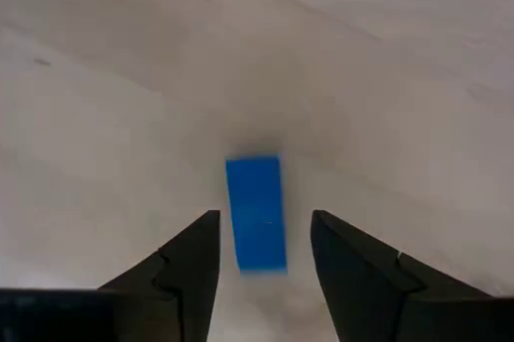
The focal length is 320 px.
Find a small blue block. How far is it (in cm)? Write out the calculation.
Pixel: (256, 213)
Opposite edges: (252, 155), (260, 271)
Span in the image = sqrt((260 - 252)^2 + (271 - 155)^2) = 116 px
Actual span ≈ 4.5 cm
Distance = focal length * actual span / span in the image = 320 * 4.5 / 116 = 12.4 cm
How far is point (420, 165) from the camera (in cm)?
11.3
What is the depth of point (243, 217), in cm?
12.1
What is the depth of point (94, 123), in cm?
12.3
